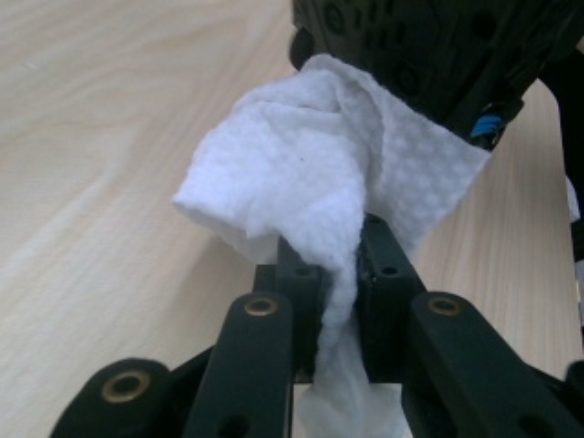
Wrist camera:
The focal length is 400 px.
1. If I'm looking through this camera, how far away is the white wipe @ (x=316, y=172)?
0.092 m.
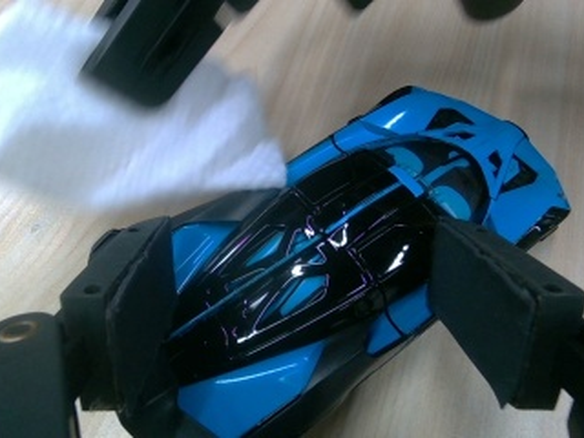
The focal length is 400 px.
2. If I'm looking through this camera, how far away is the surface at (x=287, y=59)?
0.183 m.
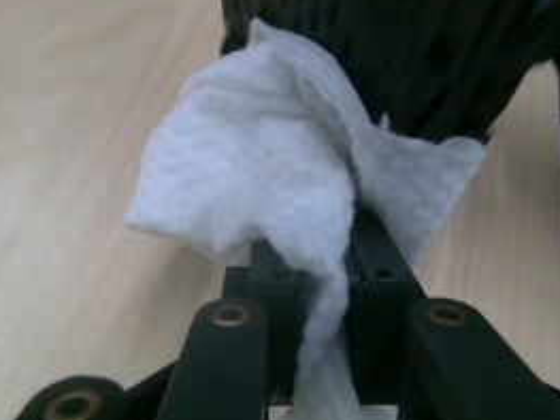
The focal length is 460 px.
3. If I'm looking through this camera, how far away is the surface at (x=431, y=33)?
0.073 m.
